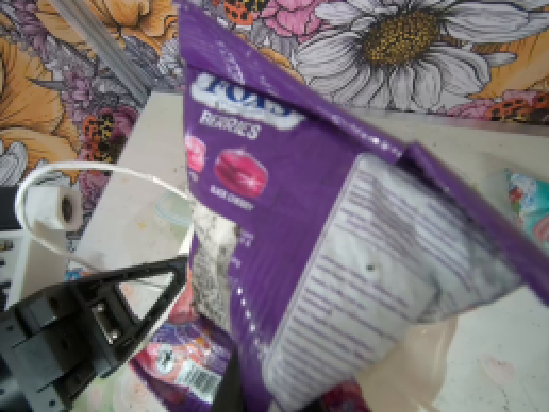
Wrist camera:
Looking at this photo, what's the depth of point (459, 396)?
317 mm.
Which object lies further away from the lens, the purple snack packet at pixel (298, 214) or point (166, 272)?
Point (166, 272).
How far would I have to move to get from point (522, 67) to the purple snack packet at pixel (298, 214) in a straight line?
508 mm.
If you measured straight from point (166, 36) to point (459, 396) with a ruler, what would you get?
789 mm.
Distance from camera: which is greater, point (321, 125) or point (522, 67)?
Point (522, 67).
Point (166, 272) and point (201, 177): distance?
144 mm.
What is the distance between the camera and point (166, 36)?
508 mm.
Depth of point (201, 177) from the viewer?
68 mm.
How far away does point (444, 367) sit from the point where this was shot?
330 mm.
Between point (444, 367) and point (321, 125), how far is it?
424 mm.
